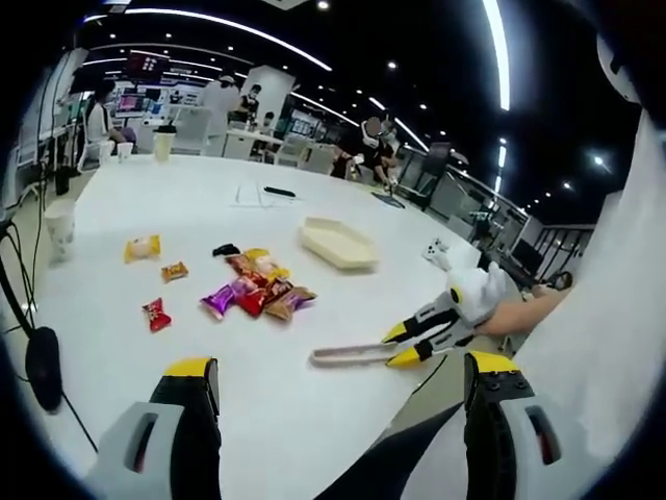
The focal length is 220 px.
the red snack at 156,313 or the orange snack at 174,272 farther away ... orange snack
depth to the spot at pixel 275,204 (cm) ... 64.1
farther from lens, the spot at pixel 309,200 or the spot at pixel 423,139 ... spot at pixel 423,139
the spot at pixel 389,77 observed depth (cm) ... 324.3
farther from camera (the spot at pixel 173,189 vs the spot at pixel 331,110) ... spot at pixel 331,110
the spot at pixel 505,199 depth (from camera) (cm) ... 448.7
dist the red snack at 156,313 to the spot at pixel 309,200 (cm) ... 70.4
